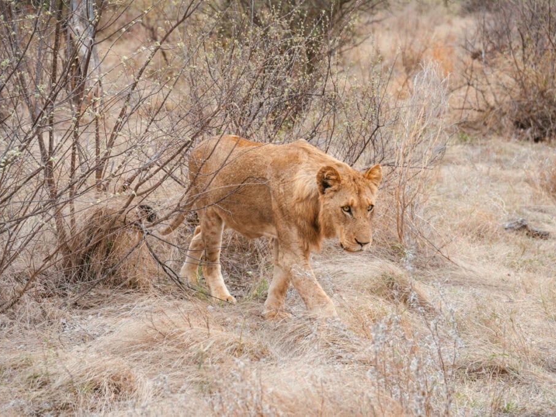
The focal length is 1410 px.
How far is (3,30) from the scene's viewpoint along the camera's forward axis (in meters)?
9.07

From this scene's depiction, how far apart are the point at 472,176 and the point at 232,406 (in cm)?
1358

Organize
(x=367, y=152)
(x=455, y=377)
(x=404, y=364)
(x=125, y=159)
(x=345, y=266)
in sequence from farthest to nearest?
1. (x=367, y=152)
2. (x=345, y=266)
3. (x=125, y=159)
4. (x=455, y=377)
5. (x=404, y=364)

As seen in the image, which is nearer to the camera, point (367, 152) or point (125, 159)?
point (125, 159)

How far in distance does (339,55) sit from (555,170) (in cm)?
620

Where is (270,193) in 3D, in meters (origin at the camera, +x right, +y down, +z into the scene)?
(-0.05, -0.10, 9.73)

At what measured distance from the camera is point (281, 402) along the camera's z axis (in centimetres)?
656

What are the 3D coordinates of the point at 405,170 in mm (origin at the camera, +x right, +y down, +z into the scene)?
(1187, -352, 13159)

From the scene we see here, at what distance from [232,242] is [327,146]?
62.5 inches

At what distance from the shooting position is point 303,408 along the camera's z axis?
646 cm

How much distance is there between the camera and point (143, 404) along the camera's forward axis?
608 centimetres

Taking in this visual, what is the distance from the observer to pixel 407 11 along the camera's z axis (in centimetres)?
4651

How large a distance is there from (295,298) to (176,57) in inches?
90.2

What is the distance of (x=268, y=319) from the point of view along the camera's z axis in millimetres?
9852

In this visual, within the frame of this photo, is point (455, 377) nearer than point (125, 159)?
Yes

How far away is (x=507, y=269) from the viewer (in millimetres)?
13014

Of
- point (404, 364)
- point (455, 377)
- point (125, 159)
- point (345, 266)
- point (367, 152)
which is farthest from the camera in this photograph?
point (367, 152)

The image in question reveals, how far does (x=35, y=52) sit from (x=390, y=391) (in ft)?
23.1

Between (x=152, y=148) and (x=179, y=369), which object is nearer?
(x=179, y=369)

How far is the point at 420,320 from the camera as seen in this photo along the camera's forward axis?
10.0 metres

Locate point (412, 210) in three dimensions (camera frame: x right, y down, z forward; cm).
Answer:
(127, 2, 1333)

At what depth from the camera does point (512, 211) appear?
16706mm

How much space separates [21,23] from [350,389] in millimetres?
6457
